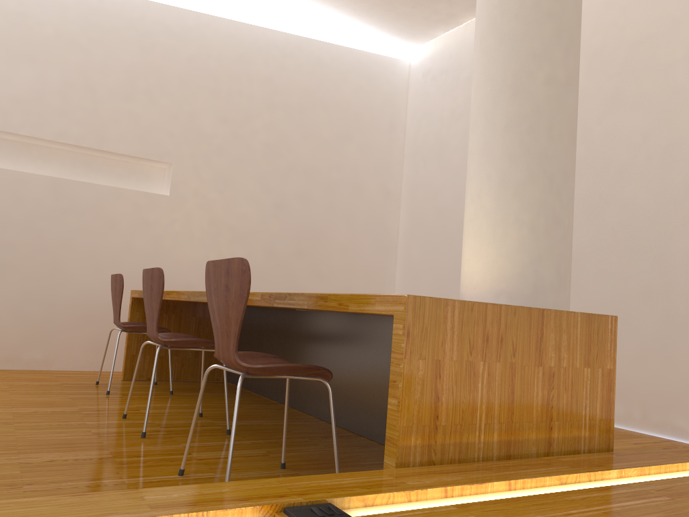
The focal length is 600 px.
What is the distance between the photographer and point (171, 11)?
4797 millimetres

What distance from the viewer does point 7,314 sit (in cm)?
413

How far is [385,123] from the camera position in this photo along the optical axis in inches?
229

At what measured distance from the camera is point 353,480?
117 cm

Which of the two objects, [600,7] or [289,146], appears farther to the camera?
[289,146]

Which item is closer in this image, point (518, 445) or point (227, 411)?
point (518, 445)

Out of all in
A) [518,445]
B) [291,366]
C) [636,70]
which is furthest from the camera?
[636,70]

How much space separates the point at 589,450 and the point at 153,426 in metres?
1.82

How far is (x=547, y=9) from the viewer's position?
2.30 m

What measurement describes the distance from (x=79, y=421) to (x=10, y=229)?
2147 mm

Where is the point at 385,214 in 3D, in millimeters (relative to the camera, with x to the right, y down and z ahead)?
(393, -426, 5764)

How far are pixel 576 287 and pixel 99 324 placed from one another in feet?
11.2

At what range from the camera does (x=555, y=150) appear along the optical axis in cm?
226

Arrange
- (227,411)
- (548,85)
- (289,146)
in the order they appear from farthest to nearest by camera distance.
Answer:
(289,146), (227,411), (548,85)

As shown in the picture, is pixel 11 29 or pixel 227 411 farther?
pixel 11 29

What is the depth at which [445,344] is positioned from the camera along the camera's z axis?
4.61 ft

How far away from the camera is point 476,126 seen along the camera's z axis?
2.40 meters

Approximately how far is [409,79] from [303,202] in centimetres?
178

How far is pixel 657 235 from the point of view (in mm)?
3534

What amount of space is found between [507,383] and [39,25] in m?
4.32

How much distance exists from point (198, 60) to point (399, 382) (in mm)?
4234

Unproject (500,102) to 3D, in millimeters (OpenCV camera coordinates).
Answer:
(604, -604, 2312)

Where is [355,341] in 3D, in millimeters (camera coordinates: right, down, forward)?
(54, 403, 2892)
